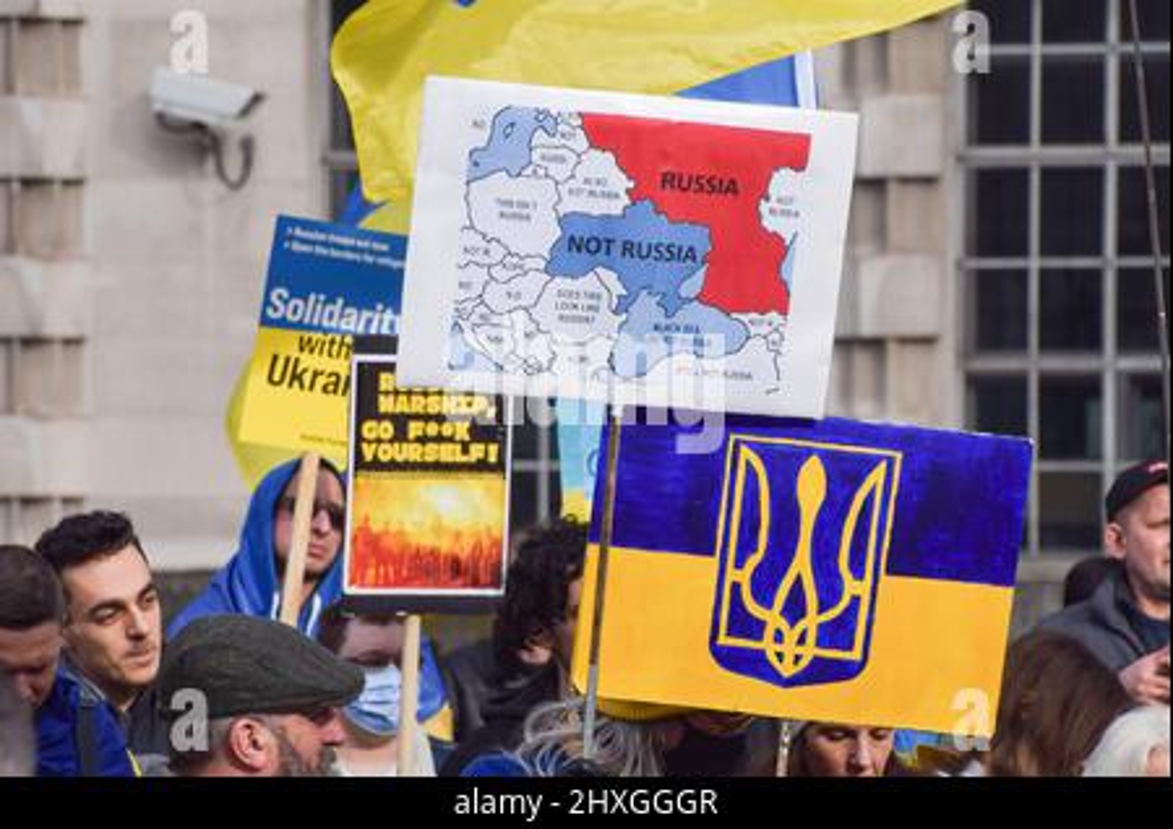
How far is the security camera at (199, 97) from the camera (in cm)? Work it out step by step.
Opposite edges: (148, 86), (258, 105)
True size: about 39.1 cm
Size in pixels = sqrt((258 - 148)^2 + (105 - 86)^2) = 112 px
Focal length: about 6100 px
Distance = focal length * true size / size in pixels = 6100 * 39.1 / 112 = 2129.6 cm
